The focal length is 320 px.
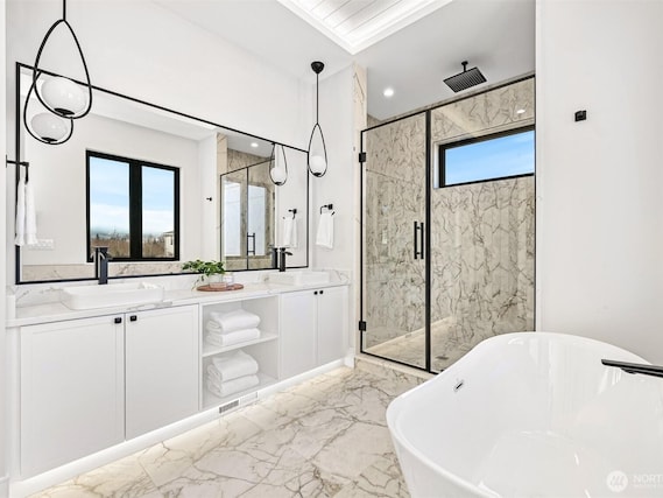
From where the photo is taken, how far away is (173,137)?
2.39 m

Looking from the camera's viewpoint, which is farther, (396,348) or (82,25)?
(396,348)

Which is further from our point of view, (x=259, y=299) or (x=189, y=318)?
(x=259, y=299)

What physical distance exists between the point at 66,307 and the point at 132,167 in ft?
3.19

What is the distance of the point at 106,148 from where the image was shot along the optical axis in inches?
81.7

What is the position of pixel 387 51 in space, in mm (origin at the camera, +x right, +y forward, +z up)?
(499, 2841, 1748)

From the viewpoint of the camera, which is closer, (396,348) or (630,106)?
(630,106)

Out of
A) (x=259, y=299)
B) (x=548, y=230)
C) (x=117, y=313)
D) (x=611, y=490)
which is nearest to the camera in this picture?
(x=611, y=490)

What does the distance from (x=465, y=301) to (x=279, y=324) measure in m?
1.70

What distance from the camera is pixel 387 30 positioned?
2.64 m

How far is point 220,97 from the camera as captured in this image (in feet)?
8.78

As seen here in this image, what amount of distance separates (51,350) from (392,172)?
276 centimetres

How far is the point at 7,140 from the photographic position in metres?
1.72

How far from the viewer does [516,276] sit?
8.52 ft

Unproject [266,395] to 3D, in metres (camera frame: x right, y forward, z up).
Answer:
(-0.49, 2.45, -1.11)

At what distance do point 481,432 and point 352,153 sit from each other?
242 centimetres

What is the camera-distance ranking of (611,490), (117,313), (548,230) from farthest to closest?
(548,230)
(117,313)
(611,490)

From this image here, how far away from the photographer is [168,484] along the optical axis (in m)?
1.57

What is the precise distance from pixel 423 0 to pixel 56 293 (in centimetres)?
315

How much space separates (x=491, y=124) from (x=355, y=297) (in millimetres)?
1910

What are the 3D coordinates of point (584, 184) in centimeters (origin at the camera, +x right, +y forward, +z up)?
(154, 191, 39)

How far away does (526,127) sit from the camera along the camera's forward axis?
2439 mm

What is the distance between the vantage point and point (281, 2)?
2.32 meters
